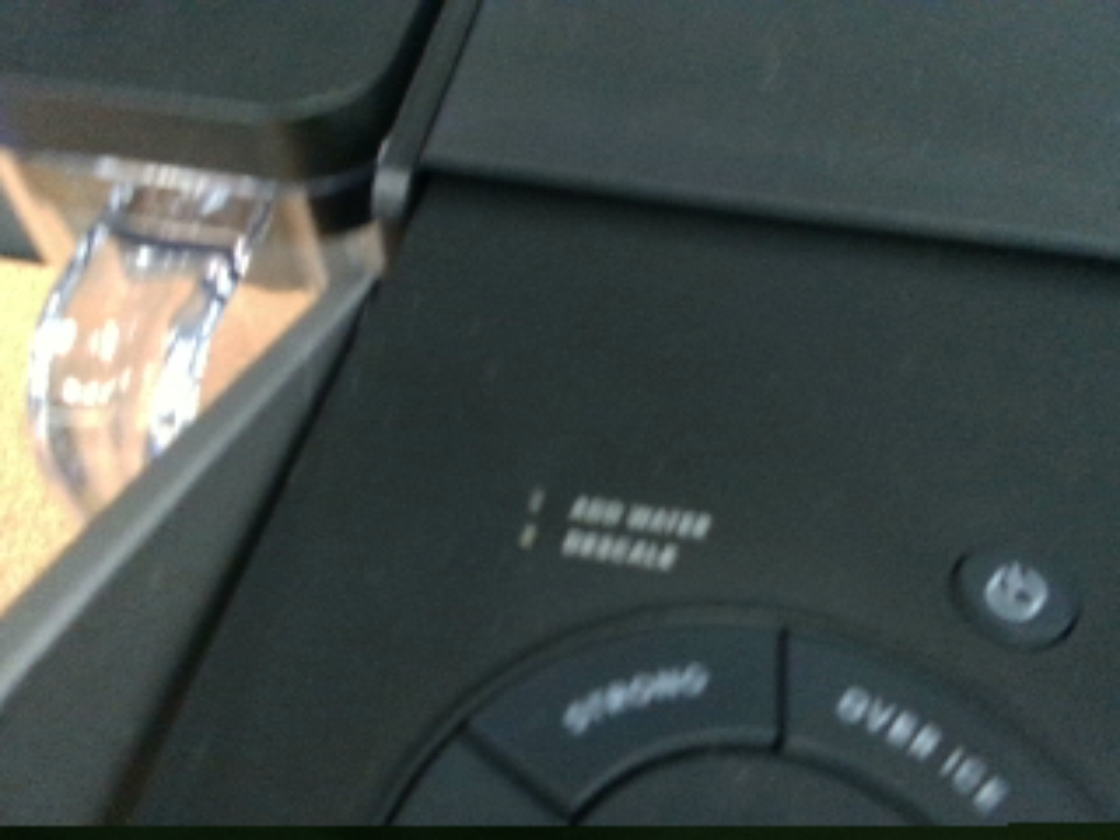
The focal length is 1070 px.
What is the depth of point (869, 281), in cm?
14.5
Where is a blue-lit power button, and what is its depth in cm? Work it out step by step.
Position in the image: (1013, 593)
Edge pixels: (957, 598), (1076, 598)
Size in pixels = 1076 - 957 = 119 px
Actual size ~ 1.3 cm
Depth = focal length * actual size / size in pixels = 1070 * 1.3 / 119 = 11.7 cm
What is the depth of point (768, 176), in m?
0.16
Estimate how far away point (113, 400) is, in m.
0.18
